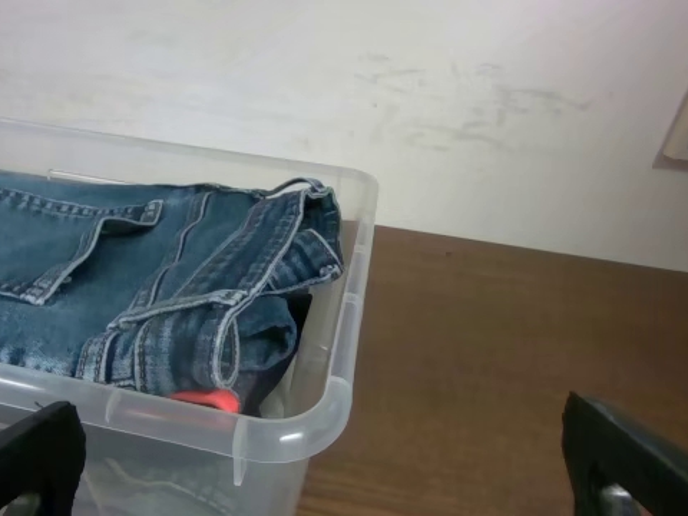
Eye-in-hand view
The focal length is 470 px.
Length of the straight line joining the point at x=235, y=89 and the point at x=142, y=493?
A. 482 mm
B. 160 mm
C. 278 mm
A.
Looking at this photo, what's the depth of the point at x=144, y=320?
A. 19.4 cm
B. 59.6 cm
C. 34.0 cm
A.
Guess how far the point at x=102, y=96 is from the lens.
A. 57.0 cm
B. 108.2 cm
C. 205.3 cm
A.
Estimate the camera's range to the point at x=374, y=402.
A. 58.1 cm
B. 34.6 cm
B.
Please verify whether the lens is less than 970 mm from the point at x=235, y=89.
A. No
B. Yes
B.
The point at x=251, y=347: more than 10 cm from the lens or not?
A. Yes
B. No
A.
